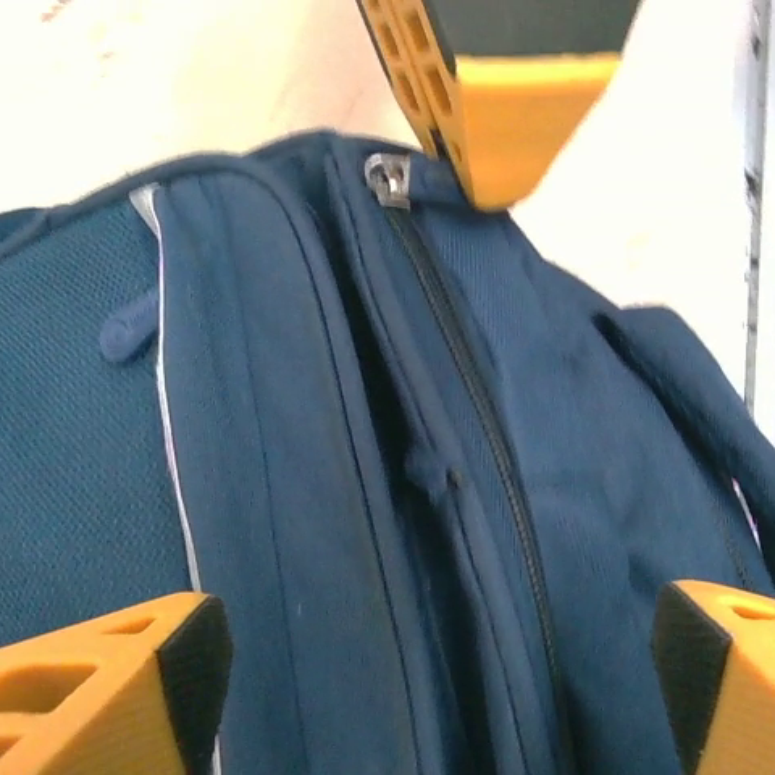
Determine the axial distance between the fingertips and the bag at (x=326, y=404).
roughly 0.055 metres

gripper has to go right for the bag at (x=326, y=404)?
no

